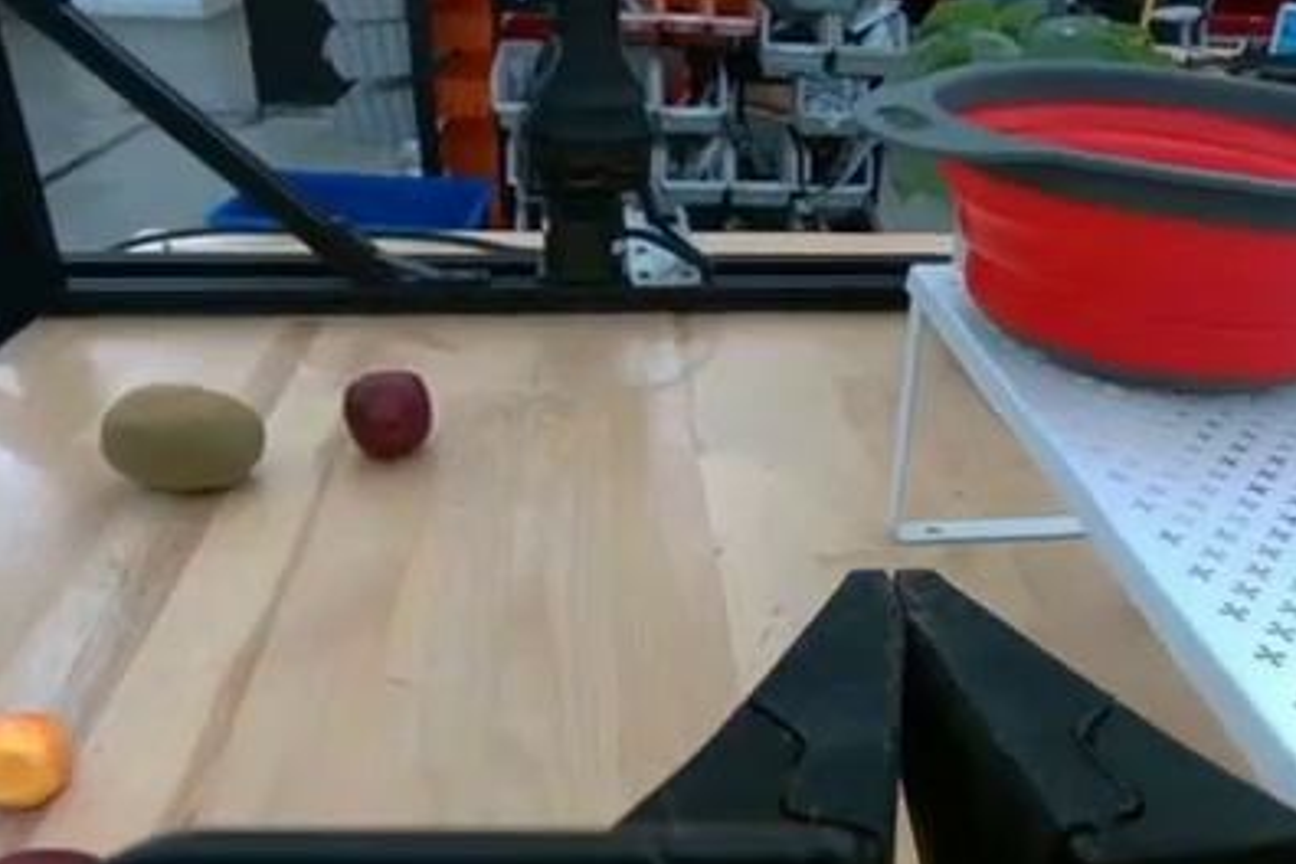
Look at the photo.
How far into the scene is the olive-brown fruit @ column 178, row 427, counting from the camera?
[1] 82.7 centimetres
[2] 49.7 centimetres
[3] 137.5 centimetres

[2]

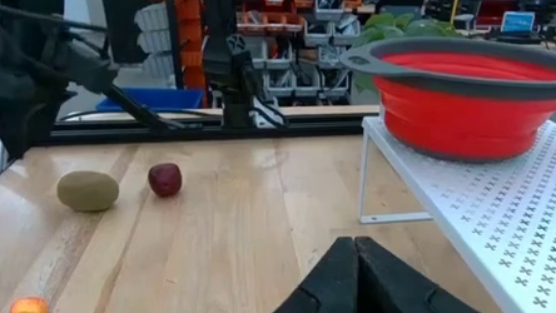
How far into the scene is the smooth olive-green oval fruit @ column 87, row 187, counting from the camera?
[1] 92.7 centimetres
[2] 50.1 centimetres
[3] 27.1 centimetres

[2]

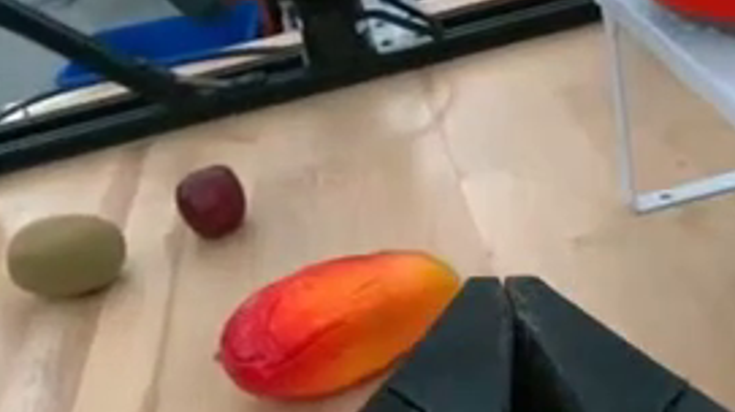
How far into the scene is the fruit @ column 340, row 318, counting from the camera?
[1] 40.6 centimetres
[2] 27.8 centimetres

[1]

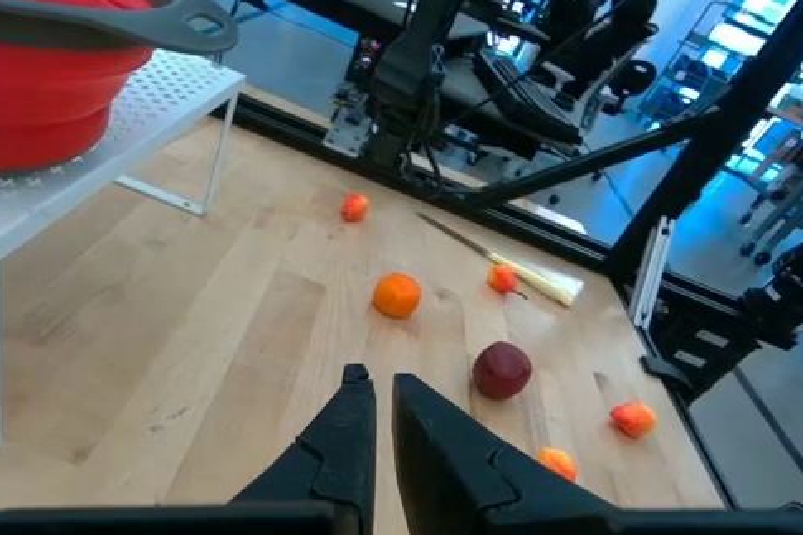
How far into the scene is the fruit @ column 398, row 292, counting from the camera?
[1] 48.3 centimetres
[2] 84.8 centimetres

[1]

